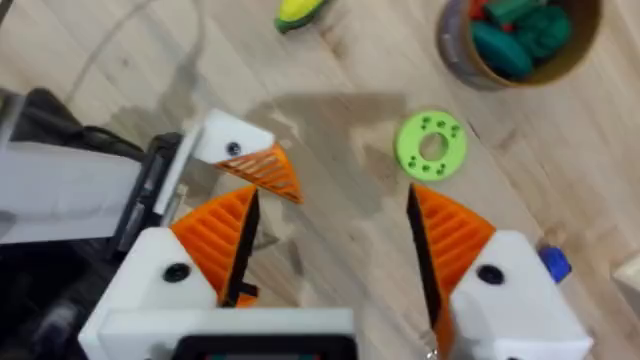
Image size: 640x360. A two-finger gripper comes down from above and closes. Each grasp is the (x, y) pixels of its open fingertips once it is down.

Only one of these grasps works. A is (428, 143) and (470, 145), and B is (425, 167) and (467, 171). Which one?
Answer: A

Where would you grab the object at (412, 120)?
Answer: [[413, 183], [427, 147]]

